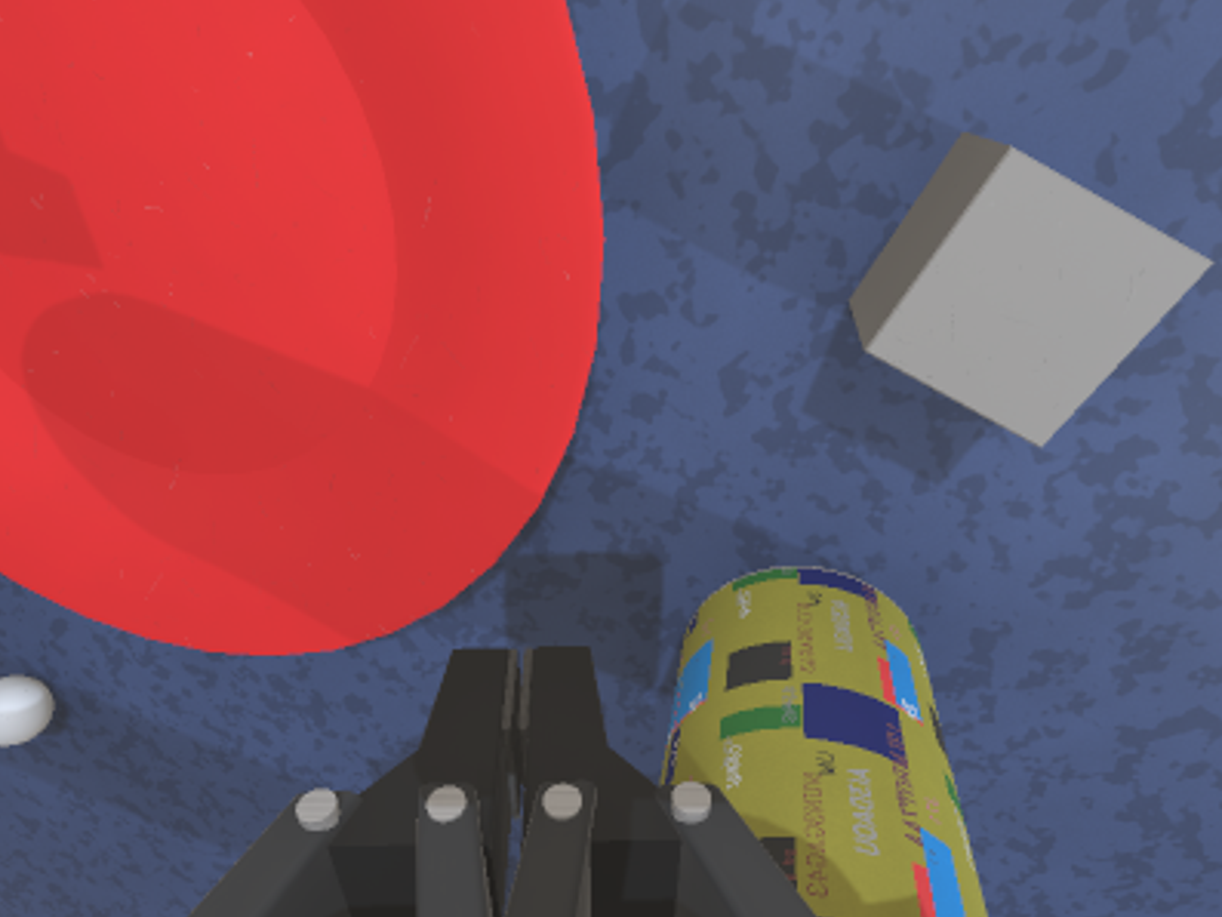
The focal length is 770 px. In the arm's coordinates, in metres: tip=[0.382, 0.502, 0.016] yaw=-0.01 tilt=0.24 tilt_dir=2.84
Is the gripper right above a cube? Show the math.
Cube: pixel (1017, 287)
Going straight down, the gripper lands at: (627, 443)
Offset right in the picture ≈ 0.073 m
Offset up in the picture ≈ 0.052 m
Picture right, in the arm's axes = (cos(yaw), sin(yaw)) = (cos(-0.01), sin(-0.01)) = (1.000, -0.010)
Picture up, in the arm's axes = (-sin(yaw), cos(yaw)) = (0.010, 1.000)
Move = offset right · picture right + offset up · picture up = 0.073 · (1.000, -0.010) + 0.052 · (0.010, 1.000) = (0.074, 0.051) m
New position = tip + move = (0.382, 0.502) + (0.074, 0.051) = (0.456, 0.553) m
Length of the move = √(0.074² + 0.051²) = 0.090 m
Lined up (within 0.02 m)? 0.090 ≥ 0.02, so no
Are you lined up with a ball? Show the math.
Ball: pixel (10, 712)
Going straight down, the gripper lands at: (627, 443)
Offset right in the picture ≈ -0.232 m
Offset up in the picture ≈ -0.120 m
Picture right, in the arm's axes = (cos(yaw), sin(yaw)) = (cos(-0.01), sin(-0.01)) = (1.000, -0.010)
Picture up, in the arm's axes = (-sin(yaw), cos(yaw)) = (0.010, 1.000)
Move = offset right · picture right + offset up · picture up = -0.232 · (1.000, -0.010) + (-0.120) · (0.010, 1.000) = (-0.233, -0.118) m
New position = tip + move = (0.382, 0.502) + (-0.233, -0.118) = (0.149, 0.384) m
Length of the move = √((-0.233)² + (-0.118)²) = 0.261 m
Lined up (within 0.02 m)? 0.261 ≥ 0.02, so no
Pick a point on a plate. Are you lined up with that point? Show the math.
Plate: pixel (155, 127)
Going straight down, the gripper lands at: (627, 443)
Offset right in the picture ≈ -0.113 m
Offset up in the picture ≈ 0.076 m
Picture right, in the arm's axes = (cos(yaw), sin(yaw)) = (cos(-0.01), sin(-0.01)) = (1.000, -0.010)
Picture up, in the arm's axes = (-sin(yaw), cos(yaw)) = (0.010, 1.000)
Move = offset right · picture right + offset up · picture up = -0.113 · (1.000, -0.010) + 0.076 · (0.010, 1.000) = (-0.112, 0.077) m
New position = tip + move = (0.382, 0.502) + (-0.112, 0.077) = (0.270, 0.579) m
Length of the move = √((-0.112)² + 0.077²) = 0.136 m
Lined up (within 0.02 m)? 0.136 ≥ 0.02, so no
